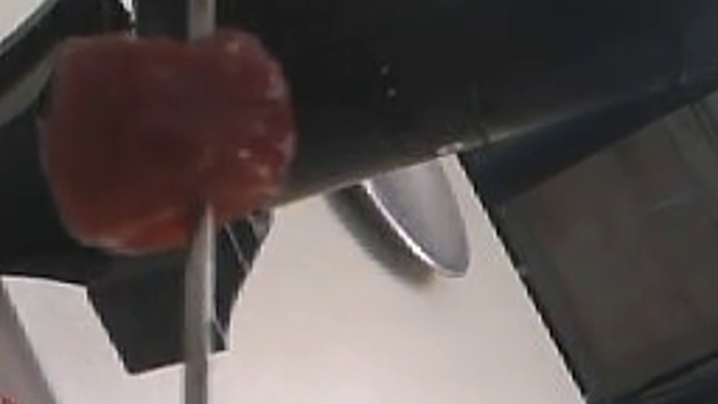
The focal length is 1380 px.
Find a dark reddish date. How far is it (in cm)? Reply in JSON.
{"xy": [158, 124], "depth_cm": 11.6}
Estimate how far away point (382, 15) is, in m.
0.254
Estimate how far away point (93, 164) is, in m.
0.118
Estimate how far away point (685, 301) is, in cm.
351.7
